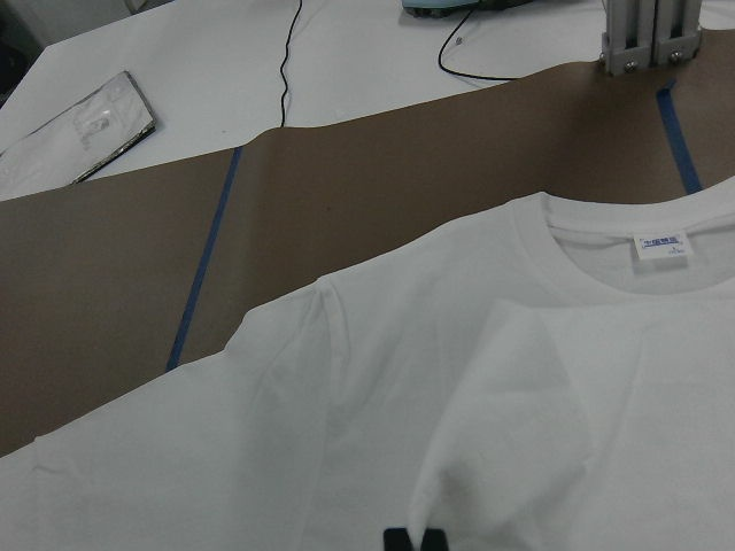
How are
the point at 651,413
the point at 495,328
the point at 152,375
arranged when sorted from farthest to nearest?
the point at 152,375 → the point at 495,328 → the point at 651,413

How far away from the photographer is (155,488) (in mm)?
370

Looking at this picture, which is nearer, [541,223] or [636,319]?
[636,319]

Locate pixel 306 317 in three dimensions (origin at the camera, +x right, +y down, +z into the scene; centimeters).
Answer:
(-4.8, 3.3, 40.7)

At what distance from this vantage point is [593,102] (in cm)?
43.6

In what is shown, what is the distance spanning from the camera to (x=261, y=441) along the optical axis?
1.185ft

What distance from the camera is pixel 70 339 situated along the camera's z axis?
1.612ft

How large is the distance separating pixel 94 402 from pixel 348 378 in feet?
0.74

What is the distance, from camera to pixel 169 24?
3.630ft

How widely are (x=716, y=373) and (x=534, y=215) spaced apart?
6.07 inches

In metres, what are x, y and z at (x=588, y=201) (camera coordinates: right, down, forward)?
(0.159, -0.052, 0.383)

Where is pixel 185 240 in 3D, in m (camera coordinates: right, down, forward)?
(-0.178, -0.032, 0.516)

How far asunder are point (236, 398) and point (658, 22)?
0.42 metres

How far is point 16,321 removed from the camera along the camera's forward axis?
534 millimetres

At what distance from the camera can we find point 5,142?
1040mm

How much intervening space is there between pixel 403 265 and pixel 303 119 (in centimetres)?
41.5

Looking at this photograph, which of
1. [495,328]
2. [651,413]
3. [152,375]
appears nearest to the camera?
[651,413]

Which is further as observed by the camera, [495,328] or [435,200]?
[435,200]

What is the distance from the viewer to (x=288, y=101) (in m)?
0.78

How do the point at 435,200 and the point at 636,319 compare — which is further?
the point at 435,200

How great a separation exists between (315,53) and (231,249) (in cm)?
48.2

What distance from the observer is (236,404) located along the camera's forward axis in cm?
38.5

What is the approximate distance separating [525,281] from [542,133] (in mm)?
147
